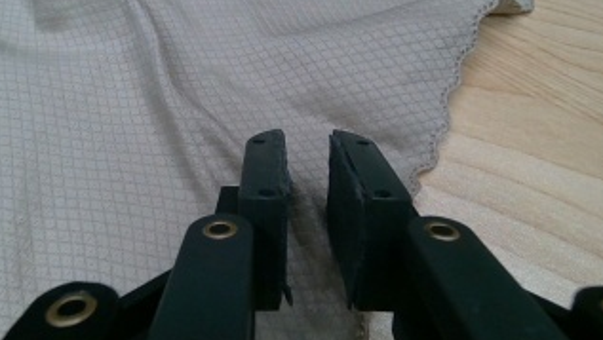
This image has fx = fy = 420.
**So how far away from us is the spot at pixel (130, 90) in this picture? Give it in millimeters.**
127

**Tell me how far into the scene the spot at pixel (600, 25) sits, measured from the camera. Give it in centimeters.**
15.2

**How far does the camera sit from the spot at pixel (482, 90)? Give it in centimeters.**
13.5

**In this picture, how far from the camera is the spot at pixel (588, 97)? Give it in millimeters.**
136

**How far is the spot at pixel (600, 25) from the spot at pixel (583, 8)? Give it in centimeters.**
0.9

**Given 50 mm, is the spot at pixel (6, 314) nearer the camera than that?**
nope

